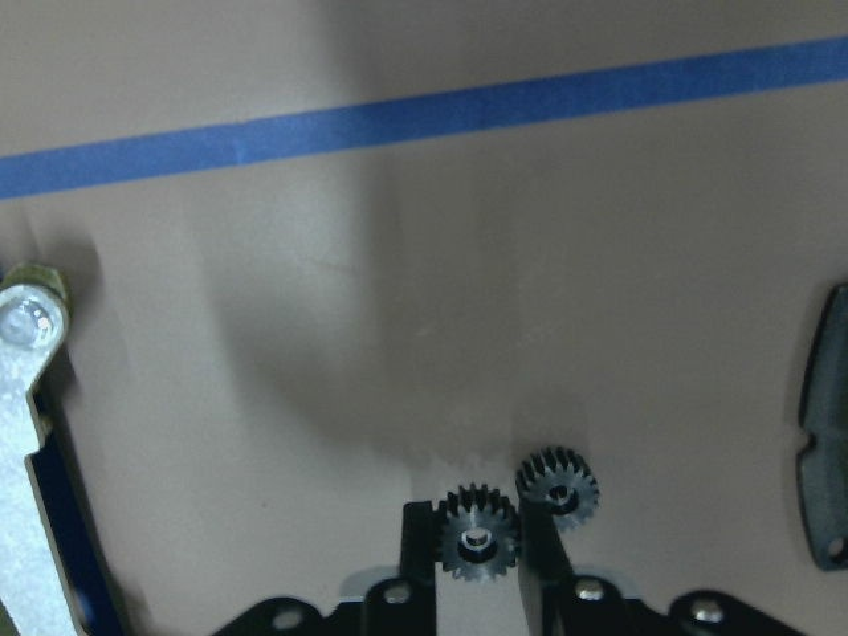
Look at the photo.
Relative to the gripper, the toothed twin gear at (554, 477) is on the right.
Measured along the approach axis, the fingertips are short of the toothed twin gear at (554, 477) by 1.1 centimetres.
